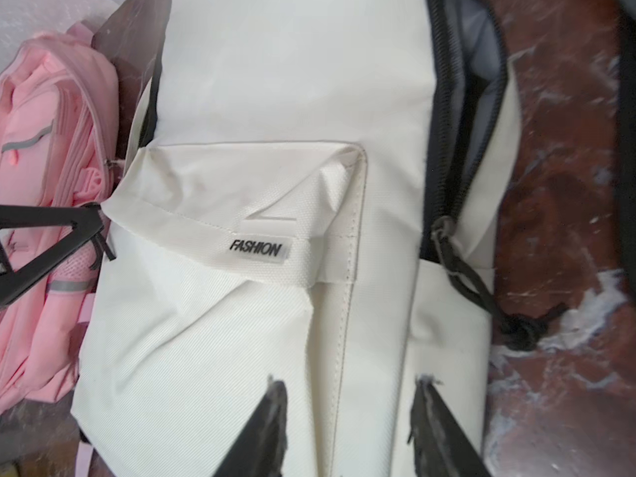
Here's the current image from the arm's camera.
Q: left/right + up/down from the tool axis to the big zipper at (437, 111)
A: Right 0.040 m, then up 0.054 m.
